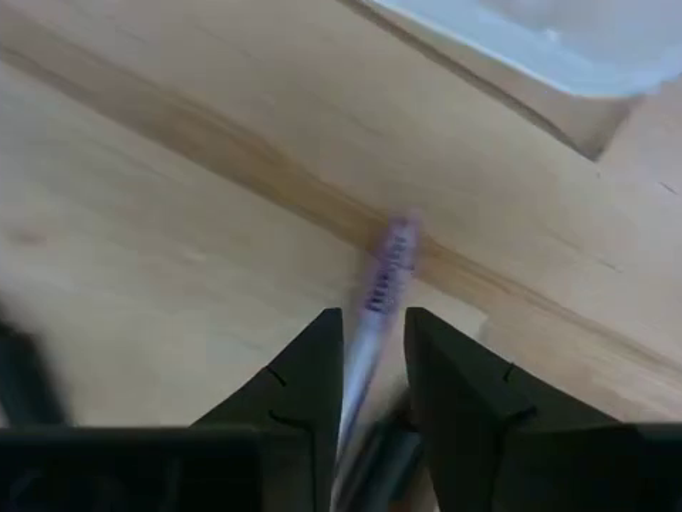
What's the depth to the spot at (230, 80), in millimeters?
Roughly 98 mm
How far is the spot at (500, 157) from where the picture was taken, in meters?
Roughly 0.105 m
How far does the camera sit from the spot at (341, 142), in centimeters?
Roughly 10.3 cm
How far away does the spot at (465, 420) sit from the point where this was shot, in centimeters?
Roughly 7.2 cm
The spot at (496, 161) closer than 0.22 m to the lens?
Yep
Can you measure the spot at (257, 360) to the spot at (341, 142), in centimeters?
Roughly 5.9 cm
